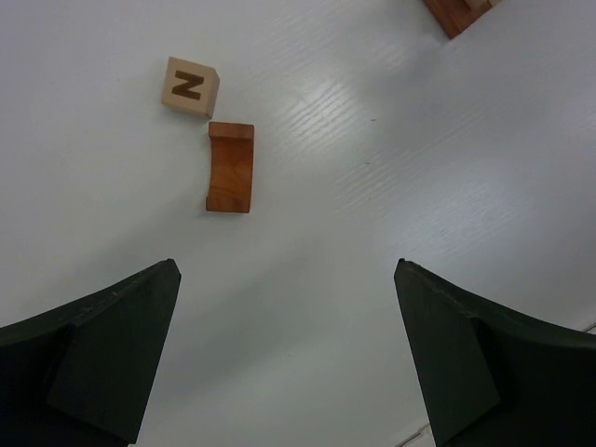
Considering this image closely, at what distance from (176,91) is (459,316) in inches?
8.55

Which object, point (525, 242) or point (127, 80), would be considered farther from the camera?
point (525, 242)

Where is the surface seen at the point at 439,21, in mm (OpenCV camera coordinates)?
(102, -151, 269)

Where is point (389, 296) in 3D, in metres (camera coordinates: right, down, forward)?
(0.073, 0.060, 0.301)

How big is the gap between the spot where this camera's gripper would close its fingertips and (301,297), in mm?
150

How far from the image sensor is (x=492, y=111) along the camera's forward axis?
285mm

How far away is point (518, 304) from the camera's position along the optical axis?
1.026ft

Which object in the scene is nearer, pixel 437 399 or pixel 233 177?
pixel 437 399

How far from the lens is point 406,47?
0.272m

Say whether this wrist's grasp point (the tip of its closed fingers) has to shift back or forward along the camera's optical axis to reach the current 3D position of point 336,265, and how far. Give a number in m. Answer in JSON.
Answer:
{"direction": "forward", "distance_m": 0.143}

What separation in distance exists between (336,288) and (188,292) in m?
0.117

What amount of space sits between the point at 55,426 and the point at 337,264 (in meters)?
0.231

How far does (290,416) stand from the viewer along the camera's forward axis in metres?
0.309

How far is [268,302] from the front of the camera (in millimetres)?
292

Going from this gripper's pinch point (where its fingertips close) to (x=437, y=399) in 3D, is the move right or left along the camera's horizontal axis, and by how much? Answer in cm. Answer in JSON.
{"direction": "right", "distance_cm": 4.7}

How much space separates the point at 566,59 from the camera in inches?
11.20

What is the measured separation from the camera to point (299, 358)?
302 mm

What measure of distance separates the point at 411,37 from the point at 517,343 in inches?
10.37

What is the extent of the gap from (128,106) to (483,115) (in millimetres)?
269

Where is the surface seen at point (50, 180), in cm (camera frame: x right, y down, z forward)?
(-18.3, -3.2, 26.3)

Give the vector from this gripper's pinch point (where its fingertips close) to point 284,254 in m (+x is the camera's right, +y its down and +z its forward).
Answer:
(-0.007, 0.006, 0.138)

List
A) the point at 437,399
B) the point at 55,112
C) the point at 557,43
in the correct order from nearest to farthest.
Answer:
1. the point at 437,399
2. the point at 55,112
3. the point at 557,43

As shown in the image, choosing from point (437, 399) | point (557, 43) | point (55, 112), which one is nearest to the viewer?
point (437, 399)

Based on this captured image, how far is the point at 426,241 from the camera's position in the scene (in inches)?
11.67

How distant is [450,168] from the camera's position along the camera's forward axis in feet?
0.948
